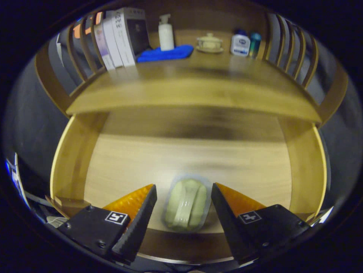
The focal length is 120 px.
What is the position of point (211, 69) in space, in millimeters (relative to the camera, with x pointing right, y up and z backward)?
(60, 161, -213)

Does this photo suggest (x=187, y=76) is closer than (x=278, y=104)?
No

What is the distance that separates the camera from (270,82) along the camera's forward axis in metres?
0.186

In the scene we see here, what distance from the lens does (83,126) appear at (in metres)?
0.221

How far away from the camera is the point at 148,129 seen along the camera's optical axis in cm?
28.0

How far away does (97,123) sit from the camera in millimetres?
268

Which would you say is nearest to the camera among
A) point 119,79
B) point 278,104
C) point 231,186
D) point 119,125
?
point 278,104

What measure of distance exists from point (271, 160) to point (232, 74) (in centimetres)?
22.5

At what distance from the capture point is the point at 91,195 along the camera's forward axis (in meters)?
0.190

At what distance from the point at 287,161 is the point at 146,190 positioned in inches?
11.62

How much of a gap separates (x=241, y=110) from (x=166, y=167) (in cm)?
17.3

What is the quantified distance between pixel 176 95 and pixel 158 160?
5.69 inches

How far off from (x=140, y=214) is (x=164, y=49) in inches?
17.82

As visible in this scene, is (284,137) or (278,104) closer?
(278,104)

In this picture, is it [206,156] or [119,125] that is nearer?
[206,156]

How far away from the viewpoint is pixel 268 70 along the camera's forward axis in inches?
9.16

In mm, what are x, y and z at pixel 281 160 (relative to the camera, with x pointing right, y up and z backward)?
(226, -61, -200)

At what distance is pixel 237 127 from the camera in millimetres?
261

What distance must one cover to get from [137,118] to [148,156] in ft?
0.410

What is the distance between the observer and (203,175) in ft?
0.686

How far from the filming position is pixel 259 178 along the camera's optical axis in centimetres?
18.9

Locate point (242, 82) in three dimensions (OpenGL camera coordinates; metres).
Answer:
(0.111, 0.114, -0.181)

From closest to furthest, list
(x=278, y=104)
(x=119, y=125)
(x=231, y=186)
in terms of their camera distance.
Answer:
(x=278, y=104) → (x=231, y=186) → (x=119, y=125)
